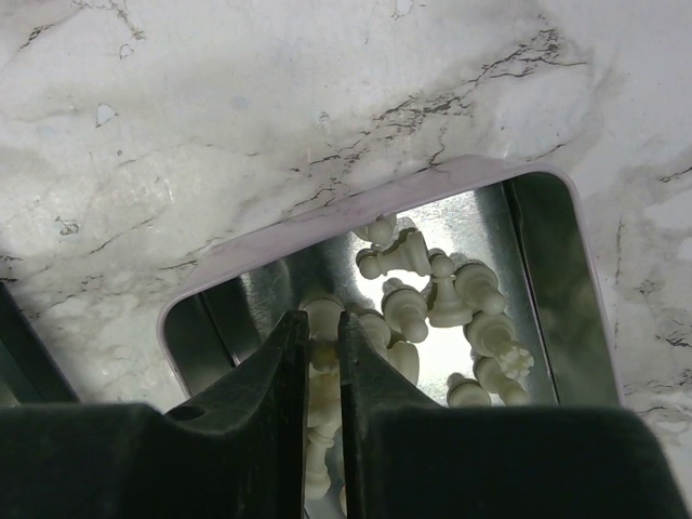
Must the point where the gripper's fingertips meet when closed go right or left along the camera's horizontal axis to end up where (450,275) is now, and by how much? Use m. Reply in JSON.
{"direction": "right", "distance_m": 0.044}

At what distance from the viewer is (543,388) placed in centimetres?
18.9

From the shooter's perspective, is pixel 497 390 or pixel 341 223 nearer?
pixel 341 223

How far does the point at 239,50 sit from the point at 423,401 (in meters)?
0.125

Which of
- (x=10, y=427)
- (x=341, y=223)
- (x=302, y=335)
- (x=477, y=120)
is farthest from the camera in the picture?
(x=477, y=120)

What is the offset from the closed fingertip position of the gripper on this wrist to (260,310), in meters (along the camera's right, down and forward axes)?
(-0.025, -0.001, 0.023)

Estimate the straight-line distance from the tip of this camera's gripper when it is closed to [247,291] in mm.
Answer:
37

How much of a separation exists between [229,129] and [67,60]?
54 mm

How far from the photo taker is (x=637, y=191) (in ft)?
0.568

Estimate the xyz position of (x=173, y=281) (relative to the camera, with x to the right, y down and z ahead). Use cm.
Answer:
(-6.2, 0.8, 16.8)

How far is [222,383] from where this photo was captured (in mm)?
89

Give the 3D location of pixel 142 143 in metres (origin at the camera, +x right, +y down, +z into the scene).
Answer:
(-0.068, -0.039, 0.155)

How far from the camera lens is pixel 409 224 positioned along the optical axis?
16.8 centimetres

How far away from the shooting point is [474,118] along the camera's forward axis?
0.161 m

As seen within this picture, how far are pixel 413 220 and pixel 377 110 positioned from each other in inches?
1.56

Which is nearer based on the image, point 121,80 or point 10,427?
point 10,427

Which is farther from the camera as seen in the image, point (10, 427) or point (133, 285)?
point (133, 285)

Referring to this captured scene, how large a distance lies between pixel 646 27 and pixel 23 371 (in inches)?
9.51

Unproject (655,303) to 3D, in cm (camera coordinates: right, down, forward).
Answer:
(12.3, 1.7, 18.5)

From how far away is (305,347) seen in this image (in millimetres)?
115

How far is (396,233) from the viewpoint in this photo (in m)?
0.165

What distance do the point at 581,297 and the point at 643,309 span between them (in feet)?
0.220

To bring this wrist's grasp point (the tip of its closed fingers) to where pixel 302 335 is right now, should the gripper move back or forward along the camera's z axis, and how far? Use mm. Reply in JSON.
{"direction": "back", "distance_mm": 29}

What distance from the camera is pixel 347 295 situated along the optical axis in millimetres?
173

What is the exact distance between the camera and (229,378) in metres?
0.091

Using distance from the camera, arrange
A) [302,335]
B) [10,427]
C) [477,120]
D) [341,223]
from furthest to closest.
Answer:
[477,120] > [341,223] > [302,335] > [10,427]

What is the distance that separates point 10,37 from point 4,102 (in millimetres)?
20
